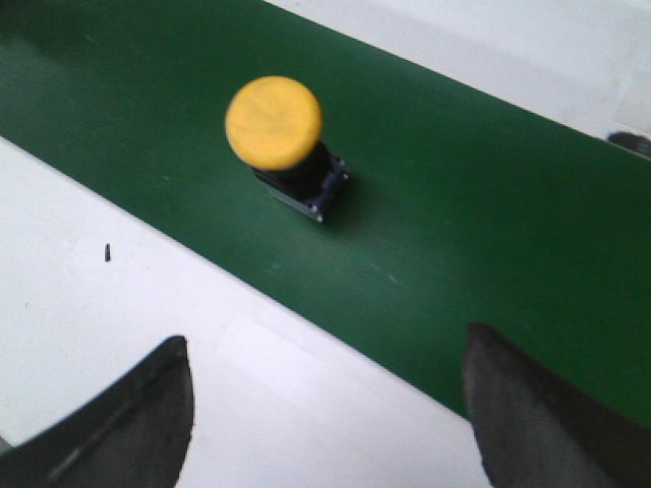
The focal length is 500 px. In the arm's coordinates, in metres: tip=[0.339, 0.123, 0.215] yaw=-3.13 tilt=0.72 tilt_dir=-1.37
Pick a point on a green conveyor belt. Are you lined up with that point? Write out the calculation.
Green conveyor belt: pixel (480, 210)
Spot straight below the gripper: (386, 394)
Offset right in the picture ≈ 0.057 m
Offset up in the picture ≈ 0.079 m
Picture right, in the arm's axes = (cos(yaw), sin(yaw)) = (cos(-3.13), sin(-3.13)) = (-1.000, -0.012)
Picture up, in the arm's axes = (-sin(yaw), cos(yaw)) = (0.012, -1.000)
Move = offset right × picture right + offset up × picture up = 0.057 × (-1.000, -0.012) + 0.079 × (0.012, -1.000) = (-0.056, -0.080) m
New position = tip + move = (0.339, 0.123) + (-0.056, -0.080) = (0.283, 0.043) m
Distance to move = √((-0.056)² + (-0.080)²) = 0.098 m
Lined up (within 0.02 m)? 0.098 ≥ 0.02, so no
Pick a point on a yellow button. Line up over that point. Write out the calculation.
Yellow button: pixel (275, 119)
Spot straight below the gripper: (386, 394)
Offset right in the picture ≈ -0.022 m
Offset up in the picture ≈ 0.090 m
Picture right, in the arm's axes = (cos(yaw), sin(yaw)) = (cos(-3.13), sin(-3.13)) = (-1.000, -0.012)
Picture up, in the arm's axes = (-sin(yaw), cos(yaw)) = (0.012, -1.000)
Move = offset right × picture right + offset up × picture up = -0.022 × (-1.000, -0.012) + 0.090 × (0.012, -1.000) = (0.023, -0.090) m
New position = tip + move = (0.339, 0.123) + (0.023, -0.090) = (0.362, 0.033) m
Distance to move = √(0.023² + (-0.090)²) = 0.093 m
Lined up already (within 0.02 m)? 0.093 ≥ 0.02, so no
